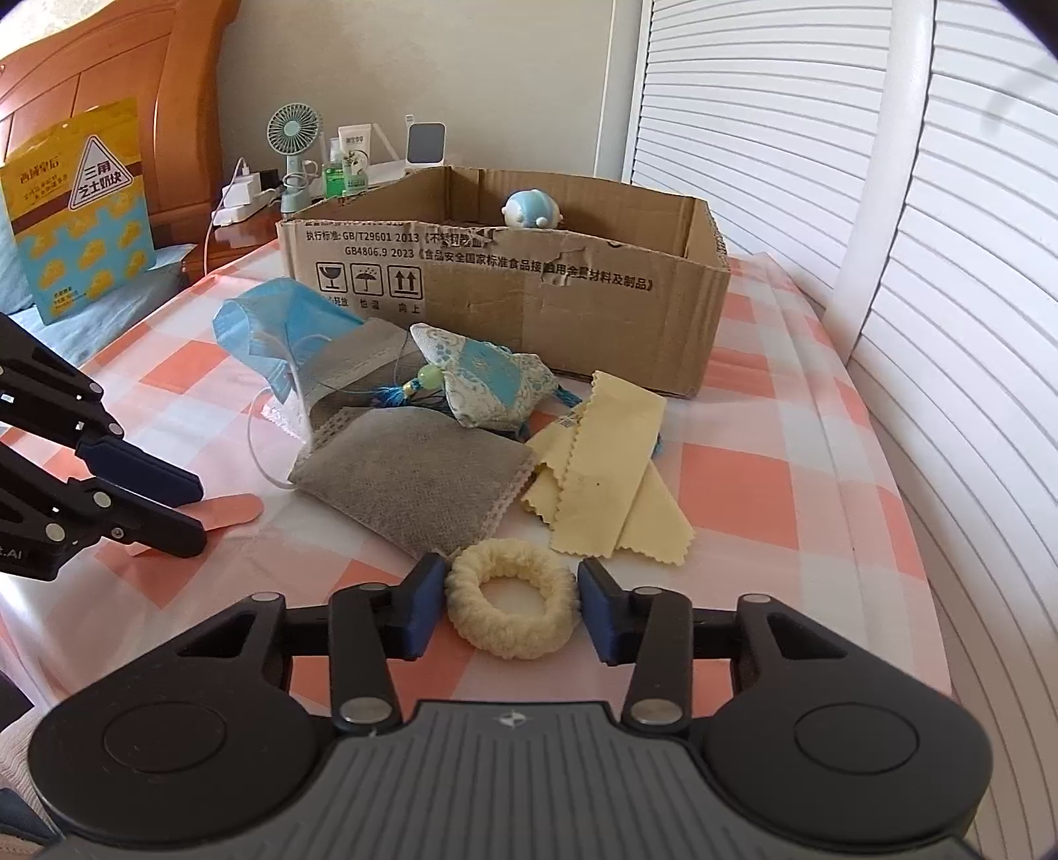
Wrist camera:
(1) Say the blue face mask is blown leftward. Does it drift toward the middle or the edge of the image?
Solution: the edge
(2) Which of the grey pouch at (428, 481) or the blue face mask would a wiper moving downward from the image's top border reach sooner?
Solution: the blue face mask
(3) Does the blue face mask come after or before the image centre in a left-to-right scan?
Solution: before
